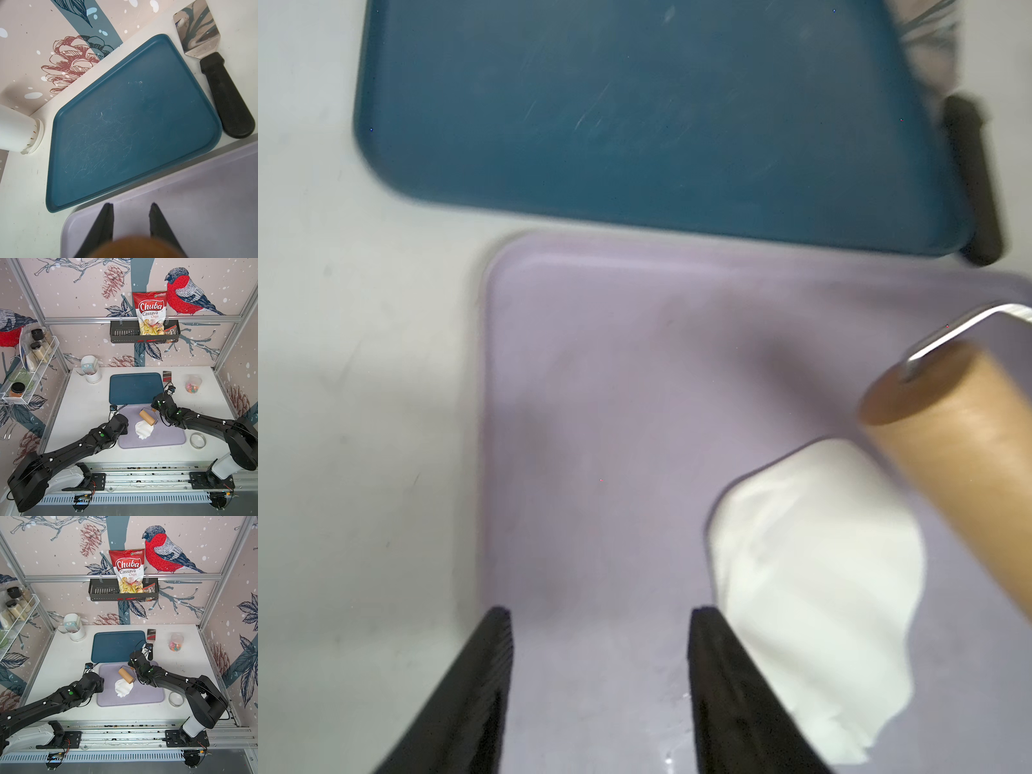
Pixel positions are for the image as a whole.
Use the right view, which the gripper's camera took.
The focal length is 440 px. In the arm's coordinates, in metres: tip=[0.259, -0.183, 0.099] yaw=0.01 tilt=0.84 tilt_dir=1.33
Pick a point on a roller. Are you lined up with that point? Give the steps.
Roller: at (1015, 496)
Spot straight below the gripper: (544, 588)
Offset right in the image ≈ 0.136 m
Offset up in the image ≈ 0.028 m
Image right, in the arm's axes = (cos(yaw), sin(yaw)) = (cos(0.01), sin(0.01)) = (1.000, 0.010)
Image up, in the arm's axes = (-sin(yaw), cos(yaw)) = (-0.010, 1.000)
Move = offset right · image right + offset up · image up = 0.136 · (1.000, 0.010) + 0.028 · (-0.010, 1.000) = (0.136, 0.029) m
Target = tip + move = (0.259, -0.183) + (0.136, 0.029) = (0.395, -0.154) m
Distance to move = √(0.136² + 0.029²) = 0.139 m
Lined up (within 0.02 m)? 0.139 ≥ 0.02, so no
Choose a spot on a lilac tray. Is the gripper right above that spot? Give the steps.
Lilac tray: at (591, 376)
Spot straight below the gripper: (544, 588)
Offset right in the image ≈ 0.019 m
Offset up in the image ≈ 0.085 m
Image right, in the arm's axes = (cos(yaw), sin(yaw)) = (cos(0.01), sin(0.01)) = (1.000, 0.010)
Image up, in the arm's axes = (-sin(yaw), cos(yaw)) = (-0.010, 1.000)
Move = offset right · image right + offset up · image up = 0.019 · (1.000, 0.010) + 0.085 · (-0.010, 1.000) = (0.018, 0.085) m
Target = tip + move = (0.259, -0.183) + (0.018, 0.085) = (0.277, -0.098) m
Distance to move = √(0.018² + 0.085²) = 0.087 m
Lined up (within 0.02 m)? 0.087 ≥ 0.02, so no
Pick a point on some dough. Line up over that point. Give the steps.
Dough: at (820, 577)
Spot straight below the gripper: (544, 588)
Offset right in the image ≈ 0.126 m
Offset up in the image ≈ 0.001 m
Image right, in the arm's axes = (cos(yaw), sin(yaw)) = (cos(0.01), sin(0.01)) = (1.000, 0.010)
Image up, in the arm's axes = (-sin(yaw), cos(yaw)) = (-0.010, 1.000)
Move = offset right · image right + offset up · image up = 0.126 · (1.000, 0.010) + 0.001 · (-0.010, 1.000) = (0.126, 0.002) m
Target = tip + move = (0.259, -0.183) + (0.126, 0.002) = (0.385, -0.181) m
Distance to move = √(0.126² + 0.002²) = 0.126 m
Lined up before the move (within 0.02 m)? 0.126 ≥ 0.02, so no
